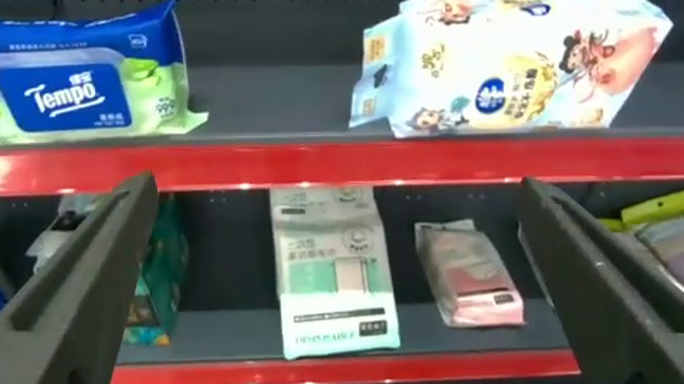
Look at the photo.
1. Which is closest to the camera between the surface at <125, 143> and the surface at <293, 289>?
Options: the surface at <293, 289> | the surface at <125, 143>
the surface at <125, 143>
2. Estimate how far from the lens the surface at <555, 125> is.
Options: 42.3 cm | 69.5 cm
42.3 cm
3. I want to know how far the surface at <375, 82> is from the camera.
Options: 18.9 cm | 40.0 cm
40.0 cm
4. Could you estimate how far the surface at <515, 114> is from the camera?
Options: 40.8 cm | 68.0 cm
40.8 cm
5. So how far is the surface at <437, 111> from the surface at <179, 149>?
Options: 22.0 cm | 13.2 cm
22.0 cm
